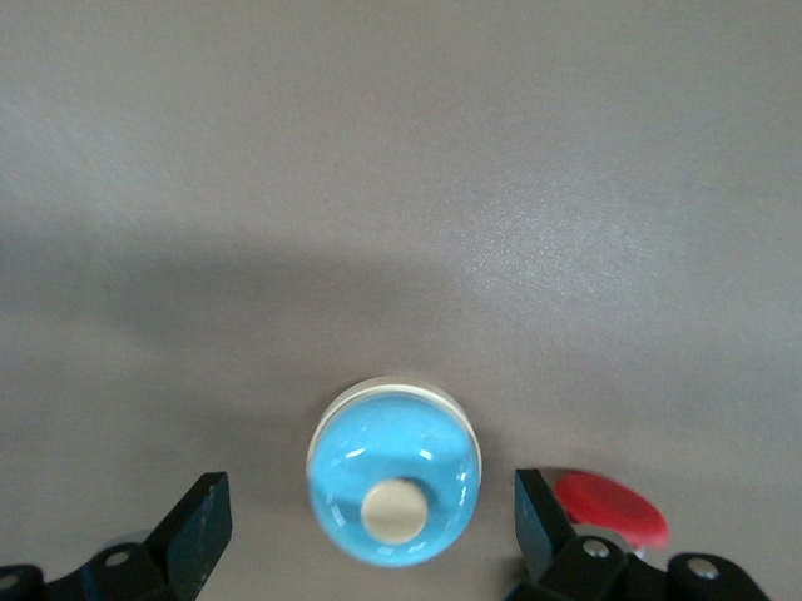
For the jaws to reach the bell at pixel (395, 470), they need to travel 8 millimeters right, 11 millimeters up and 17 millimeters back.
